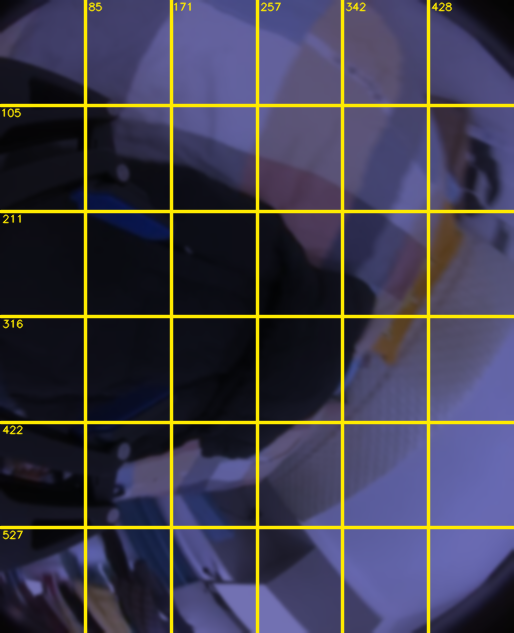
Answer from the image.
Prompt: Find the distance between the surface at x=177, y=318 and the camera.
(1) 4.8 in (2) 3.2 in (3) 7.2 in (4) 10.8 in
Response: (4) 10.8 in

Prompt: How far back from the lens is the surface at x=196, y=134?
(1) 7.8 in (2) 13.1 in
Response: (1) 7.8 in

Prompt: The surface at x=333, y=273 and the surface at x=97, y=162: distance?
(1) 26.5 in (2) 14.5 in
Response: (2) 14.5 in

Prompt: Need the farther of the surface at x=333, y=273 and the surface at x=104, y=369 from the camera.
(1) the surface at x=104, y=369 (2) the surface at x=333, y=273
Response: (2) the surface at x=333, y=273

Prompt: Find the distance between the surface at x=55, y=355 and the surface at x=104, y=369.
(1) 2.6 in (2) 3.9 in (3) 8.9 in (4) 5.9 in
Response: (1) 2.6 in

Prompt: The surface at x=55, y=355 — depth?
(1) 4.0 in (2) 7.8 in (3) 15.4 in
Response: (2) 7.8 in

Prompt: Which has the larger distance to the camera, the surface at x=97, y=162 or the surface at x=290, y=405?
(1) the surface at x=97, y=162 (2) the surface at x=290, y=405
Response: (2) the surface at x=290, y=405

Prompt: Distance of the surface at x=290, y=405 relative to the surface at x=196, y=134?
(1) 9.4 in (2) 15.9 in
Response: (2) 15.9 in

